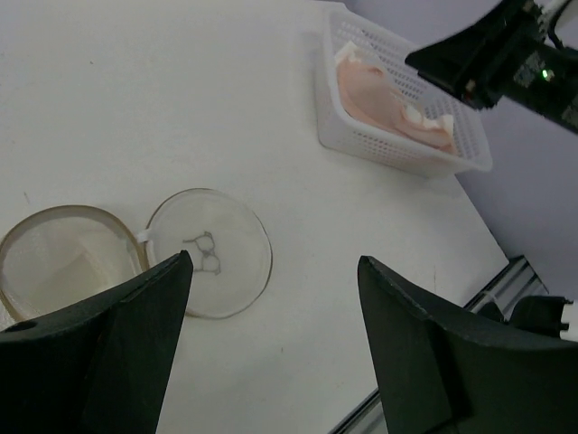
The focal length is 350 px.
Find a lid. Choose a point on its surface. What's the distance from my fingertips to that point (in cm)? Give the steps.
Where the fingertips would meet: at (273, 261), depth ≈ 14.9 cm
Lid: at (201, 221), depth ≈ 44.9 cm
Forward = object depth - fingertip depth = 44.9 - 14.9 = 30.0 cm
Right of the fingertips ≈ -10.3 cm
Down from the fingertips ≈ -1.4 cm
Total distance = sqrt(forward^2 + right^2 + down^2) = sqrt(30.0^2 + (-10.3)^2 + (-1.4)^2) = 31.7 cm
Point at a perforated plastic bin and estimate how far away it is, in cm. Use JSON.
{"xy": [346, 135], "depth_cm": 54.5}
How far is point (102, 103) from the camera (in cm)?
45.0
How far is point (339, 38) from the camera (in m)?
0.642
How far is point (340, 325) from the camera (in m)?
0.483
